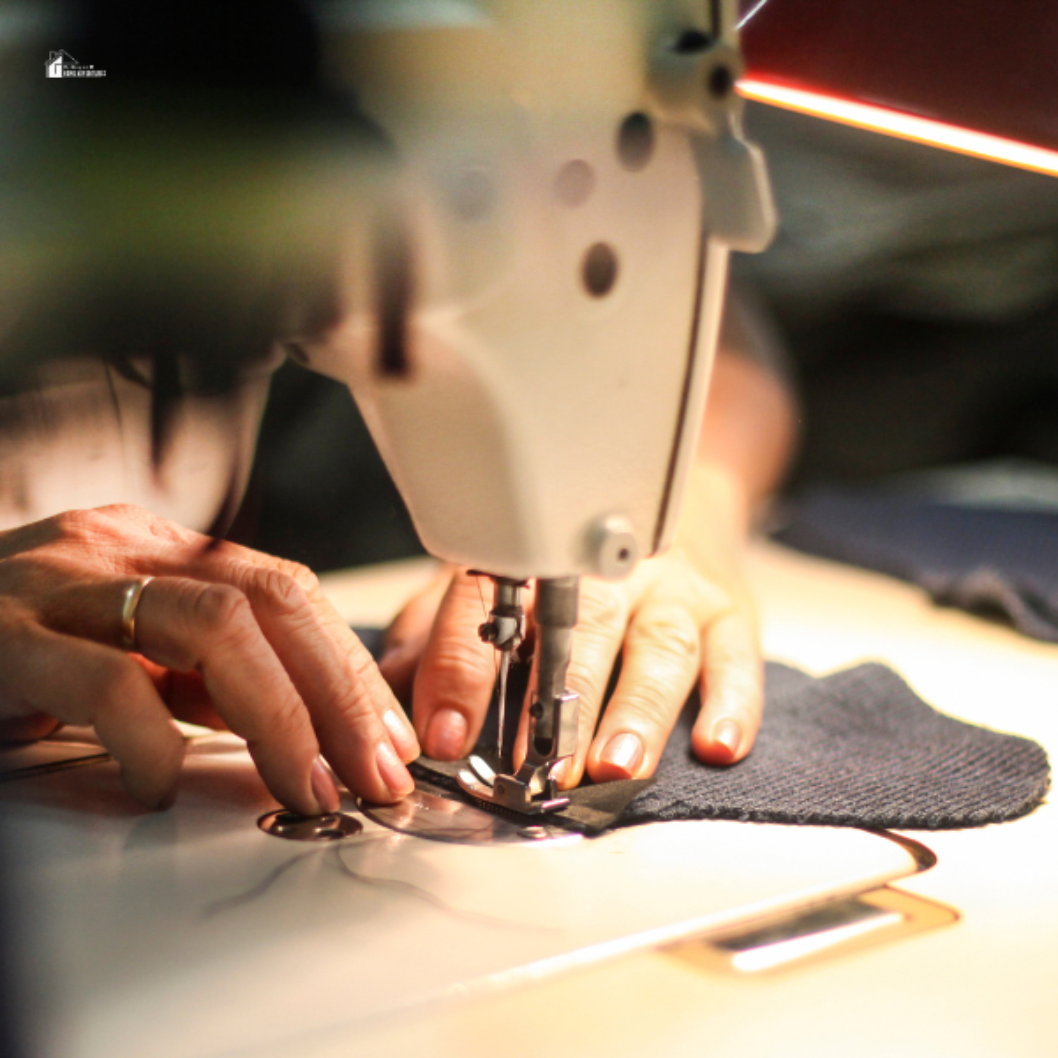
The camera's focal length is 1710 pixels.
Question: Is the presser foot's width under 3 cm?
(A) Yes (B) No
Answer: (A)

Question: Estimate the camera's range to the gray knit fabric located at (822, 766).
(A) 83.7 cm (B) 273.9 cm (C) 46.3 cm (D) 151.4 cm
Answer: (C)

